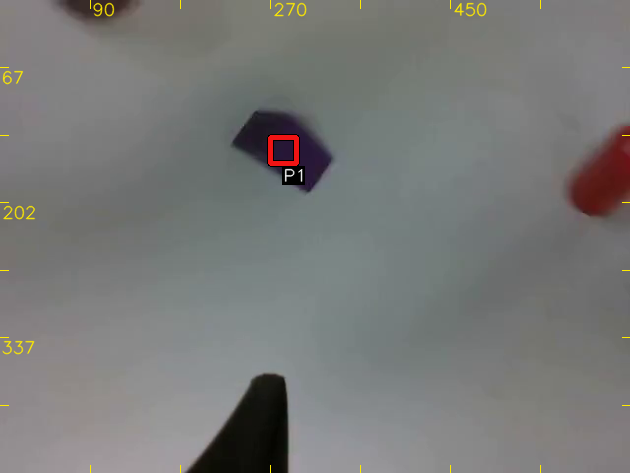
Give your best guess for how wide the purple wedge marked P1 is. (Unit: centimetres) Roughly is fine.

about 3 centimetres

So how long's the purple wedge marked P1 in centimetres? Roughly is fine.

about 6 centimetres

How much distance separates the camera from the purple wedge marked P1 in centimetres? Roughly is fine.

about 35 centimetres

